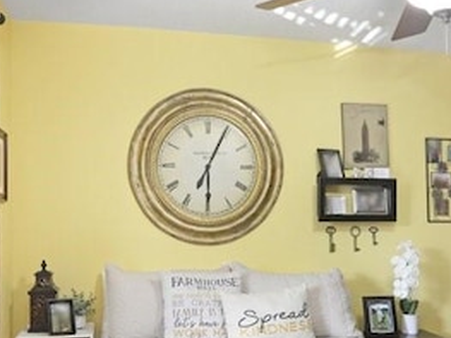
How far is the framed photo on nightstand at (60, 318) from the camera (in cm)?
297.1
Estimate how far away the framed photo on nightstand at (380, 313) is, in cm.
348.4
